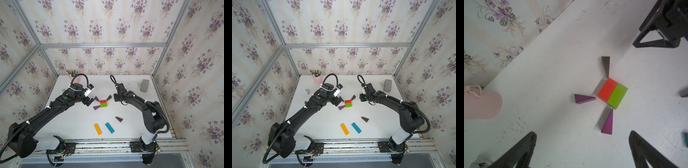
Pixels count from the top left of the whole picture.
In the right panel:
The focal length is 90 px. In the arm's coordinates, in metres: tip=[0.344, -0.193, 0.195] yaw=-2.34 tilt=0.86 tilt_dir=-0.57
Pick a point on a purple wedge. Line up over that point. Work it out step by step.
Purple wedge: at (608, 123)
Spot straight below the gripper: (597, 127)
Offset right in the picture ≈ 0.029 m
Offset up in the picture ≈ 0.009 m
Picture right, in the arm's axes = (cos(yaw), sin(yaw)) = (cos(-2.34), sin(-2.34)) = (-0.696, -0.718)
Picture up, in the arm's axes = (-sin(yaw), cos(yaw)) = (0.718, -0.696)
Move = offset right * picture right + offset up * picture up = 0.029 * (-0.696, -0.718) + 0.009 * (0.718, -0.696) = (-0.014, -0.027) m
New position = tip + move = (0.344, -0.193) + (-0.014, -0.027) = (0.330, -0.220) m
Length of the move = sqrt((-0.014)^2 + (-0.027)^2) = 0.030 m
Lined up to begin with (within 0.02 m)? 0.030 >= 0.02, so no
